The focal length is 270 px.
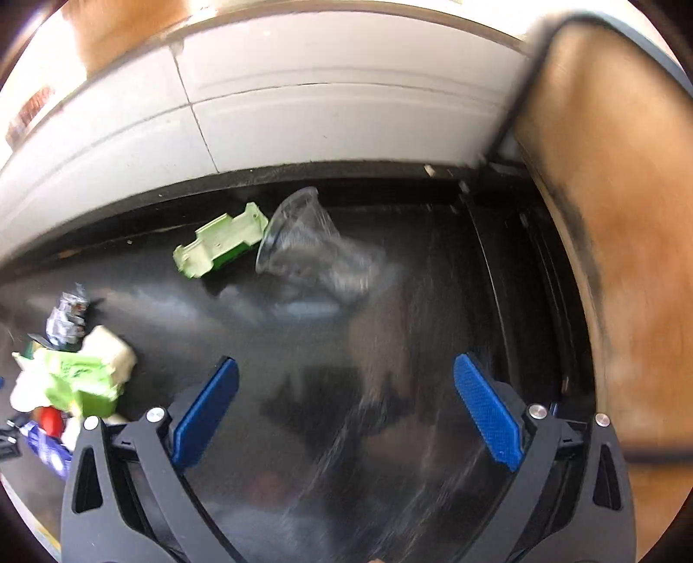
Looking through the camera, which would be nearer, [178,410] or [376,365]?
[178,410]

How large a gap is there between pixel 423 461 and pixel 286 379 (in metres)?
0.132

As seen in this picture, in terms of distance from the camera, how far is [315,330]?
0.701 ft

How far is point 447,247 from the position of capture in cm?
24.4

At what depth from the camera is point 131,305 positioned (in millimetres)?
210

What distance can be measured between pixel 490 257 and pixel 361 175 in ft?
0.463

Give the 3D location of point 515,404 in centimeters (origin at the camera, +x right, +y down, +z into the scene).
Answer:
(5.6, 4.0, 7.1)

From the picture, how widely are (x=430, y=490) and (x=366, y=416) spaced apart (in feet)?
0.307

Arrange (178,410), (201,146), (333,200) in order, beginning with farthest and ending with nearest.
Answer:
(333,200) → (201,146) → (178,410)

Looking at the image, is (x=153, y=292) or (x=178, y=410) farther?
(x=153, y=292)

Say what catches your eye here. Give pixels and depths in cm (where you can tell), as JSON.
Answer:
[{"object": "clear plastic cup", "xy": [312, 247]}, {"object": "pale green toy shell", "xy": [221, 247], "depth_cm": 21.0}]

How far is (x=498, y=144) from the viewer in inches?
7.58

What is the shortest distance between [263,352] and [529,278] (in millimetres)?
261

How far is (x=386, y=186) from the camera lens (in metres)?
0.231

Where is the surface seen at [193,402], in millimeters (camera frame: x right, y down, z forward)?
(-52, 40, 73)

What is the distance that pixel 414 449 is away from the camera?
18.4 centimetres

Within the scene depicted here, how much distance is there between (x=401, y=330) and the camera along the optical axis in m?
0.217

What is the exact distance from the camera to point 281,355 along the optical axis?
20.6 cm
